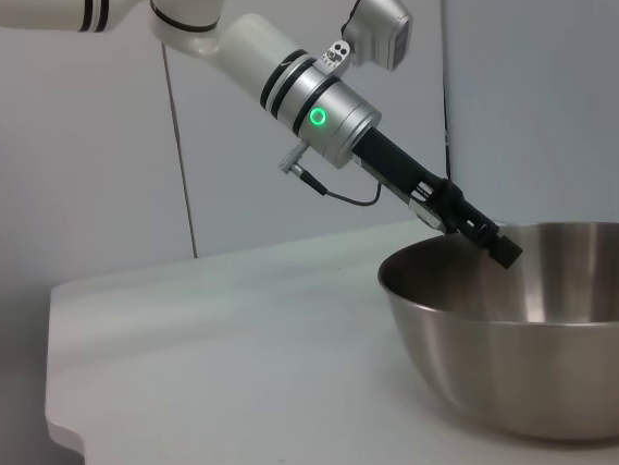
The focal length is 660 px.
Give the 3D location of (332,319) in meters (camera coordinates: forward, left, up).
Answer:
(0.617, -0.021, -0.082)

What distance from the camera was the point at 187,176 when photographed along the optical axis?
87.4 centimetres

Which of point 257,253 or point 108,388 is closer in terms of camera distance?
point 108,388

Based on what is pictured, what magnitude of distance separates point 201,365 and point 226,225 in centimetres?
38.7

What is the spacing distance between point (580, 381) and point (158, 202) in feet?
2.088

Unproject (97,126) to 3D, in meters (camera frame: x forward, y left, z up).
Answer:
(0.822, 0.259, 0.129)

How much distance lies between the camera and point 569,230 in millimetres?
487

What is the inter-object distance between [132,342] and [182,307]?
0.306ft

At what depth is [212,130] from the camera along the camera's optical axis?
2.859 ft

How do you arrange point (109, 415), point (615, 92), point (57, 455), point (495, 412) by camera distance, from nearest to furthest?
1. point (495, 412)
2. point (109, 415)
3. point (615, 92)
4. point (57, 455)

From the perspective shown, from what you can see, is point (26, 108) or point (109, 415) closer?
point (109, 415)

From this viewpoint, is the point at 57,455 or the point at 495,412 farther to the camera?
the point at 57,455

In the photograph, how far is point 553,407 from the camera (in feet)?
1.154

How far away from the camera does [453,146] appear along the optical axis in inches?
39.44

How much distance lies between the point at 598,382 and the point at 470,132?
0.661 metres

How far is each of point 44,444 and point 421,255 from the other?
24.64 inches

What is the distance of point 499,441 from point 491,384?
45mm

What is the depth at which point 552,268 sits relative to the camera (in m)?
0.490

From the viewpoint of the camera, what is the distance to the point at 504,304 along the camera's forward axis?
0.496m

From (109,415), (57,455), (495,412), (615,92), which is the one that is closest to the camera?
(495,412)

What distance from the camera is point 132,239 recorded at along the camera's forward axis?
0.865 metres

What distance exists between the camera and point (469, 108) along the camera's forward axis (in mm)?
944

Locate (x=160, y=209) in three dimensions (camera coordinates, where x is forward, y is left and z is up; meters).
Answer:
(0.870, 0.195, 0.030)
